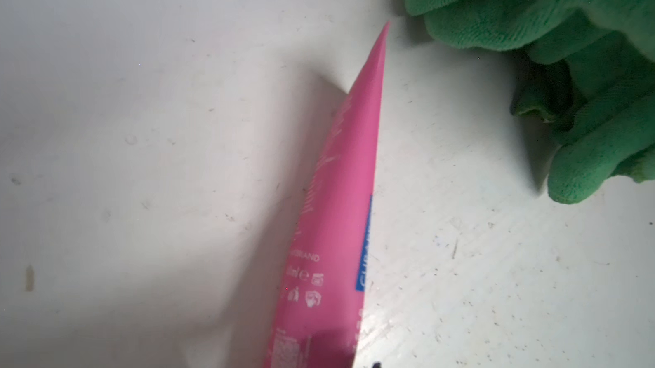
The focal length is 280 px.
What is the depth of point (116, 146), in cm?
10.5
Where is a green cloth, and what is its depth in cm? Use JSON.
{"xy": [597, 99], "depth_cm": 14.8}
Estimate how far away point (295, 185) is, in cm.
12.4
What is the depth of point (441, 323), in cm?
14.0
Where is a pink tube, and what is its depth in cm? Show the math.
Pixel: (322, 289)
Endpoints: (293, 241), (367, 257)
Size in pixels = sqrt((367 - 293)^2 + (257 - 241)^2) = 76 px
True size: about 2.8 cm
Depth = focal length * true size / size in pixels = 280 * 2.8 / 76 = 10.3 cm
